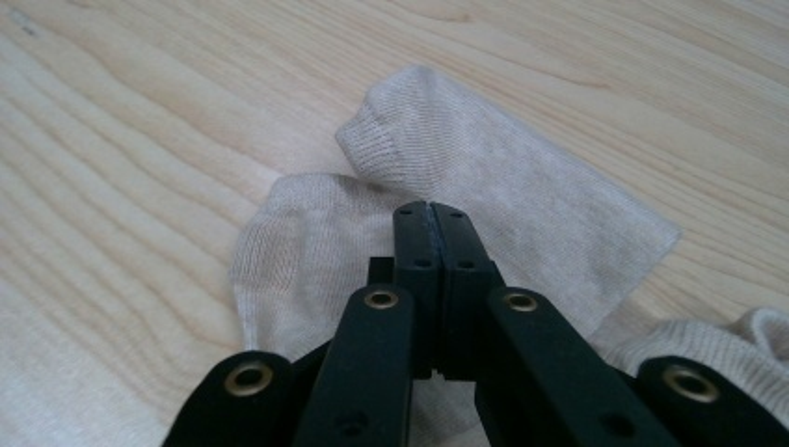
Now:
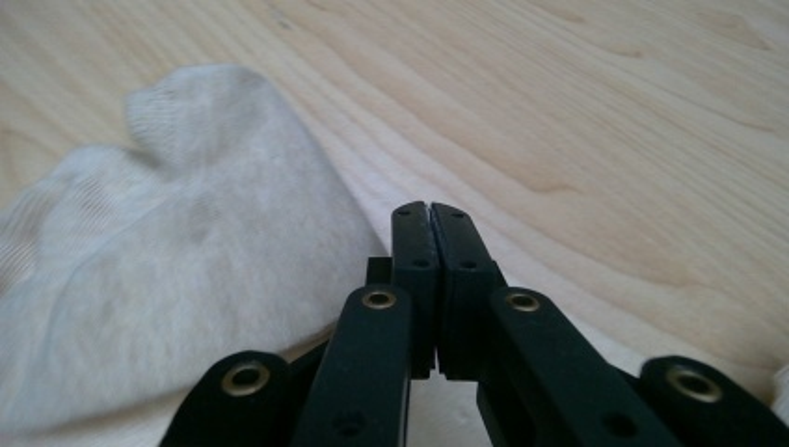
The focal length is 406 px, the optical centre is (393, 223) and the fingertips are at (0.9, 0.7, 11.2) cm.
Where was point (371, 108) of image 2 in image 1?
[132, 123]
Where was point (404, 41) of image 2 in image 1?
[186, 35]
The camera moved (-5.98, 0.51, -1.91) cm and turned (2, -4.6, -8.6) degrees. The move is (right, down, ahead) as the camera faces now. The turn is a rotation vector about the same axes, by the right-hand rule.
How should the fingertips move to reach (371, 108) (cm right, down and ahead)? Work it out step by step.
Same point in image 1: (132, 123)
Lens distortion: small
Corrected for the turn = (132, 123) rotated by (-2, 4.6, 8.6) degrees = (193, 109)
Disparity in x = 193 - 371 = -178 px
Pixels from centre = 193 - 393 = -200 px
Depth = (focal length × move right - pixels from centre × move ahead) / disparity = (406 × (-5.98) - (-200) × (-1.91)) / (-178) = (-2427.88 - 382) / (-178) = -2809.88 / (-178) = 15.8 cm
Right of the camera = (x - centre x) × depth / focal length = (371 - 393) × 15.8 / 406 = -0.9 cm
Down from the camera = (y - centre y) × depth / focal length = (108 - 223) × 15.8 / 406 = -4.5 cm
Offset = (right, down, depth) - fingertips = (-0.9, -4.5, 15.8) - (0.9, 0.7, 11.2) = (-1.8, -5.2, 4.6) cm
Would the fingertips close on that exact spot? no
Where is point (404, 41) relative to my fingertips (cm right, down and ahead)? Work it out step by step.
Same point in image 1: (186, 35)
Lens distortion: small
Corrected for the turn = (186, 35) rotated by (-2, 4.6, 8.6) degrees = (256, 33)
Disparity in x = 256 - 404 = -148 px
Pixels from centre = 256 - 393 = -137 px
Depth = (focal length × move right - pixels from centre × move ahead) / disparity = (406 × (-5.98) - (-137) × (-1.91)) / (-148) = (-2427.88 - 261.67) / (-148) = -2689.55 / (-148) = 18.2 cm
Right of the camera = (x - centre x) × depth / focal length = (404 - 393) × 18.2 / 406 = 0.5 cm
Down from the camera = (y - centre y) × depth / focal length = (41 - 223) × 18.2 / 406 = -8.2 cm
Offset = (right, down, depth) - fingertips = (0.5, -8.2, 18.2) - (0.9, 0.7, 11.2) = (-0.4, -8.9, 7.0) cm
Would the fingertips close on that exact spot? no
